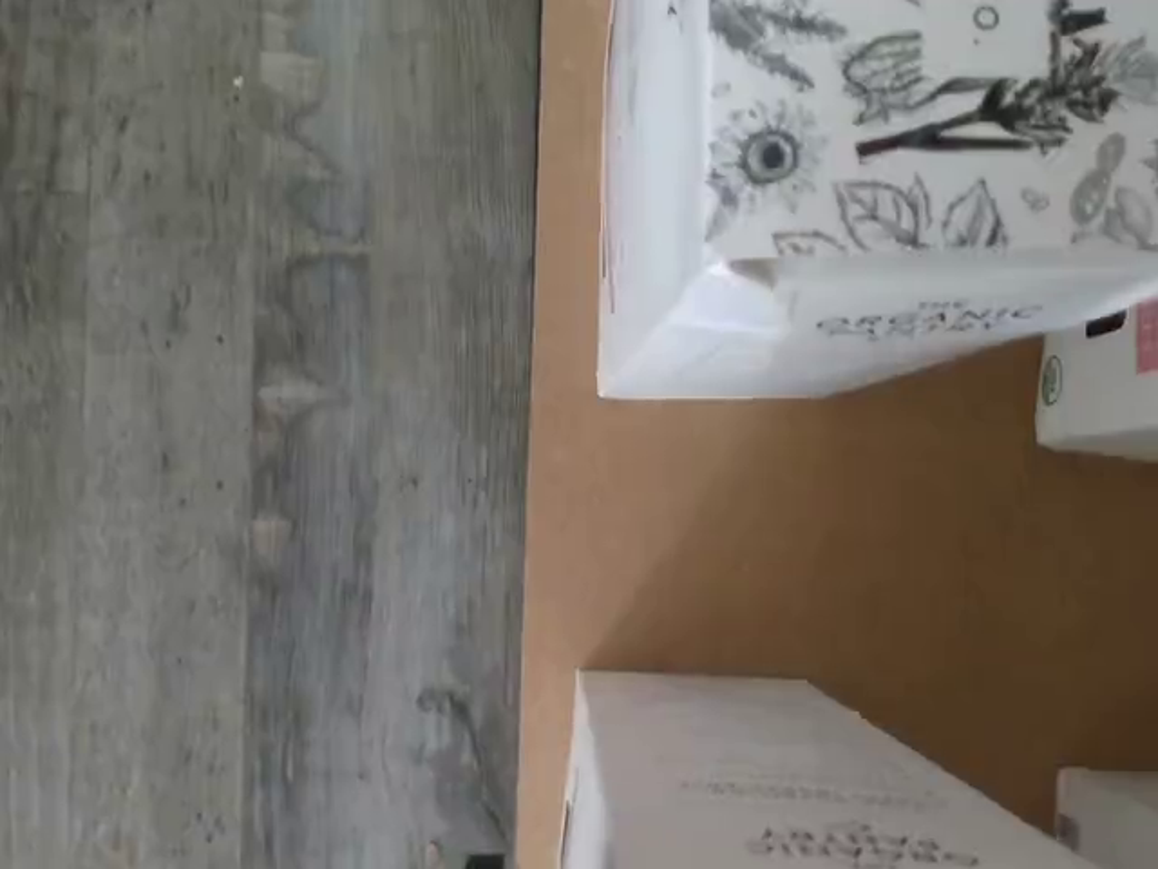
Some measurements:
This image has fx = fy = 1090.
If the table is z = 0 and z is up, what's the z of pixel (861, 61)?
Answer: Its height is 19 cm.
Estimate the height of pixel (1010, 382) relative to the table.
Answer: Its height is 0 cm.
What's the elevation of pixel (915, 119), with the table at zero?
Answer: Its height is 19 cm.
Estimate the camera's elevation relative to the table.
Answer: The camera is at 31 cm.
